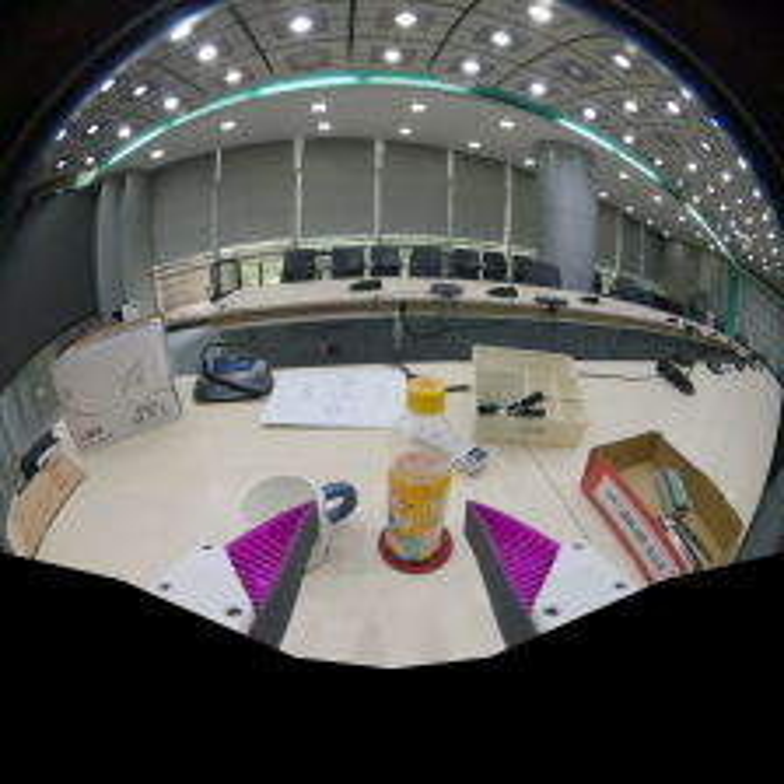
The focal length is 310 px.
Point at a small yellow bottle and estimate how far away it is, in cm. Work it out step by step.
Position in the image: (421, 474)
Opposite edges: (389, 467), (448, 470)
Span in pixels = √((448 - 389)² + (470 - 467)²) = 59 px
Actual span ≈ 5.0 cm
Depth = focal length · actual span / span in pixels = 310 · 5.0 / 59 = 26.3 cm
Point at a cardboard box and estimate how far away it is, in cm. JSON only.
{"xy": [617, 481], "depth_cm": 31.7}
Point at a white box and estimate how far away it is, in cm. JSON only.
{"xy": [505, 376], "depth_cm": 55.2}
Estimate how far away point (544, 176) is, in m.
3.266
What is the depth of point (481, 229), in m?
5.271
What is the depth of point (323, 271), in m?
4.604
